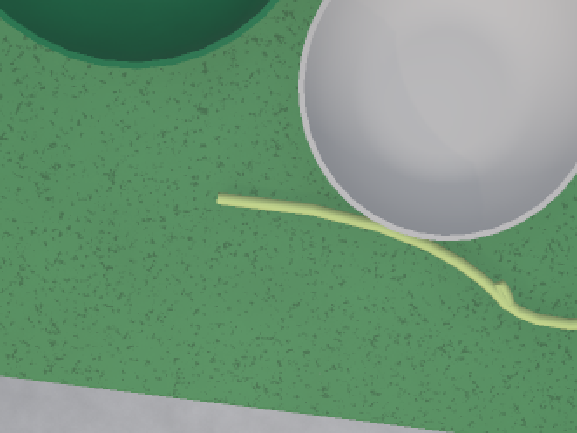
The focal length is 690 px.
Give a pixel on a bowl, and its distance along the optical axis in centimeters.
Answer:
(452, 84), 36.6 centimeters

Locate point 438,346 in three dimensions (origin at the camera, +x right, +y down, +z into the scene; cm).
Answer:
(8.6, 7.5, 38.8)

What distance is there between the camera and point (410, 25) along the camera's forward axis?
36.4cm

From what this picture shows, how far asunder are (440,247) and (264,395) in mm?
133

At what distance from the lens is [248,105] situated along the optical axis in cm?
38.1

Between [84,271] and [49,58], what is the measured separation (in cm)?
11.7

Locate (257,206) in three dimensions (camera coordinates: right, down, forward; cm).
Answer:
(-1.7, -0.5, 38.1)

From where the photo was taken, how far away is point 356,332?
1.282ft

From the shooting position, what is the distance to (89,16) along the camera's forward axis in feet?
1.177

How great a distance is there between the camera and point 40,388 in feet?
4.000

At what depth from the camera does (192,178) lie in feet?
1.274

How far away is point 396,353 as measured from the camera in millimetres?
390

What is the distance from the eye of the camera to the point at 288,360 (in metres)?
0.396
